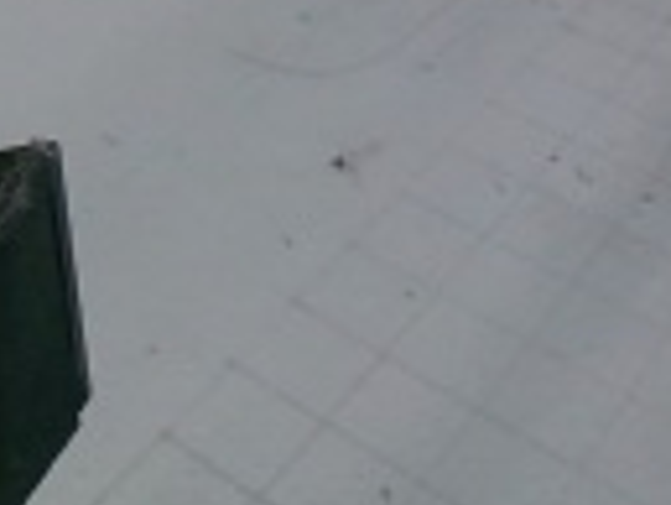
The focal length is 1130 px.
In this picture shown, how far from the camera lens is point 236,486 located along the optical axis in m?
0.22

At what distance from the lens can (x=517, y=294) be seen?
0.25 meters

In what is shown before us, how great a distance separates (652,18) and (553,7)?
2.9 centimetres

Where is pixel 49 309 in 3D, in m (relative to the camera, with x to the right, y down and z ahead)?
(-0.022, 0.004, 0.093)

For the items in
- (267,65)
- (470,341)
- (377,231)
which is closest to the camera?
(470,341)

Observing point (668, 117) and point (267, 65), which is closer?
point (668, 117)

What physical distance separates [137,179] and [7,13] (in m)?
0.08

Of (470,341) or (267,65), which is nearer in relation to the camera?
(470,341)

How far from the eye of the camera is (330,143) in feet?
0.92

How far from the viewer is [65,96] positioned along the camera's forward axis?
0.30m

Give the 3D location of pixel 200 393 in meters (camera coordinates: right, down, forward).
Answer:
(-0.025, 0.027, 0.233)

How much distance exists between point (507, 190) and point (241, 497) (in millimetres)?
97

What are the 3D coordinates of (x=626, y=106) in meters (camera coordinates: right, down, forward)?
(0.077, -0.038, 0.287)

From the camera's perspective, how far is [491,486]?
0.704ft

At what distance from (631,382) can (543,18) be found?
128 mm

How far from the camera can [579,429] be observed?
221 millimetres

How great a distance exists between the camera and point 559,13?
1.035ft

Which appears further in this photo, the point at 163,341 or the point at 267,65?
the point at 267,65

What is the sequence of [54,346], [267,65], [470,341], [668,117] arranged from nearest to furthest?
[54,346]
[470,341]
[668,117]
[267,65]

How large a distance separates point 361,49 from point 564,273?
0.09 m

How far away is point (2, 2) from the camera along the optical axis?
0.33 meters

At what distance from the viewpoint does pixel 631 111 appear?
285mm

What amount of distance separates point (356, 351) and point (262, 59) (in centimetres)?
10.1
